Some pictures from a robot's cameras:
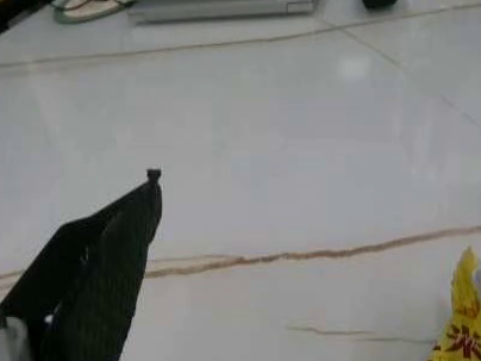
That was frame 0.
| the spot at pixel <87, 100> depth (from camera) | 0.503 metres |
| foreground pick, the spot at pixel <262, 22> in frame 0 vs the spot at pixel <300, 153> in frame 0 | the spot at pixel <300, 153> in frame 0 |
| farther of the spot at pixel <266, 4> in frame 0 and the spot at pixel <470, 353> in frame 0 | the spot at pixel <266, 4> in frame 0 |
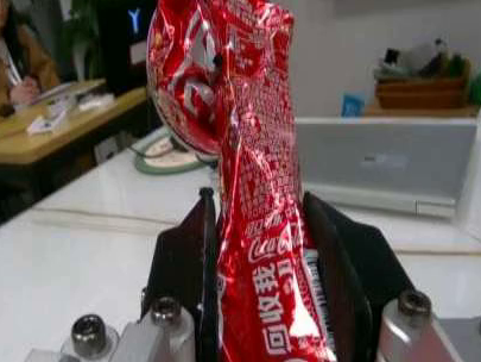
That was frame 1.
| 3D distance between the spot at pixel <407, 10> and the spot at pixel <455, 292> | 2.113 metres |
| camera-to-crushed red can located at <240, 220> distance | 0.122 metres |
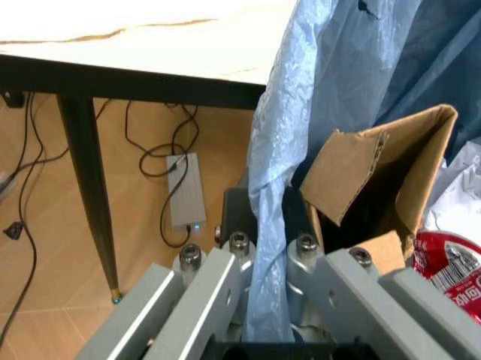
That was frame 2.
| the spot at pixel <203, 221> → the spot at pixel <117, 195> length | 0.362 metres |
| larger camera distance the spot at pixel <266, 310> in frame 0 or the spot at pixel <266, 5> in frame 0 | the spot at pixel <266, 5> in frame 0 |
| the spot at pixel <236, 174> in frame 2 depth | 1.146 metres |
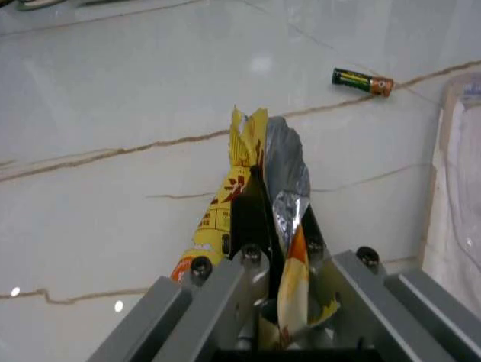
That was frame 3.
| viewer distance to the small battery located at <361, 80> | 0.194 metres |
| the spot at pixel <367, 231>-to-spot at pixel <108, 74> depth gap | 0.167 metres |
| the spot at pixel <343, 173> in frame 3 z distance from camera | 0.158 metres |
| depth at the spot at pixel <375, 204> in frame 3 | 0.142 metres |
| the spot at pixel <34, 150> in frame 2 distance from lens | 1.012 metres |
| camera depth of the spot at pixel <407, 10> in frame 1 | 2.163 metres |
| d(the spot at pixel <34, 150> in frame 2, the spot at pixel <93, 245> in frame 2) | 0.428 metres |
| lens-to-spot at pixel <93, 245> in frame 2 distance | 0.910 metres |
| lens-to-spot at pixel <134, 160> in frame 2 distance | 1.080 metres |
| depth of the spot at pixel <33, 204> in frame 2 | 0.925 metres |
